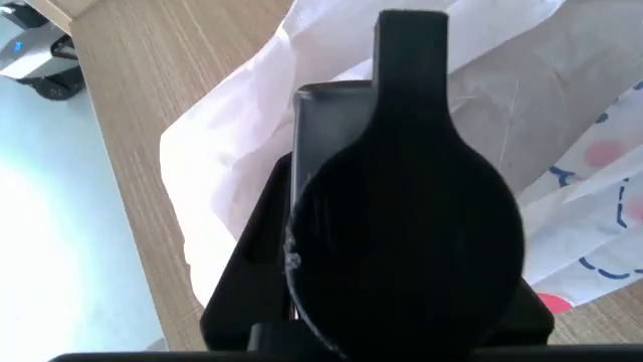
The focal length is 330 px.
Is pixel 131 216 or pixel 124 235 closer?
pixel 131 216

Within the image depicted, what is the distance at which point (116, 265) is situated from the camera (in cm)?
114.2

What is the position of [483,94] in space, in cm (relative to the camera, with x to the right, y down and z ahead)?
(10.3, -5.5, 20.7)

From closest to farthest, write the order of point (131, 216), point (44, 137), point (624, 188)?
point (624, 188) → point (131, 216) → point (44, 137)

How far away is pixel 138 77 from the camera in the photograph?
0.308 meters

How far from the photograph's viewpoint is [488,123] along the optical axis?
202 mm

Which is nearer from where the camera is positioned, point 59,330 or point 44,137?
point 59,330

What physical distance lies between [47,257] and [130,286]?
38.7 centimetres

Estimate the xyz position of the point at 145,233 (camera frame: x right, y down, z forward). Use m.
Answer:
(-0.131, 0.040, 0.245)

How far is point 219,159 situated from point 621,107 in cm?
21.0

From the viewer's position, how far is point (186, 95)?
28.4 centimetres

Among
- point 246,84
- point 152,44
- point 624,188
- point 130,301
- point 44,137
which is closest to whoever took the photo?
point 624,188

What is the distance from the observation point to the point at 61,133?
1425mm

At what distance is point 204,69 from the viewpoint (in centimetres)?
28.9

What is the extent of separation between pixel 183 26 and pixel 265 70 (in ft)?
0.524

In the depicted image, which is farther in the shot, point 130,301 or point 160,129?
point 130,301

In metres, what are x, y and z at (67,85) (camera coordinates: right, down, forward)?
(-1.097, -0.410, 1.417)

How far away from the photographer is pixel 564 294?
0.123m

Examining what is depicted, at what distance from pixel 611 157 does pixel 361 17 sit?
0.165 meters

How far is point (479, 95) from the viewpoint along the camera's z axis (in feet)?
0.682

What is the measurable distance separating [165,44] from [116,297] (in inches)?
42.91

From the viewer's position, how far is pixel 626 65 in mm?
178

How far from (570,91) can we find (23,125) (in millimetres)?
2005
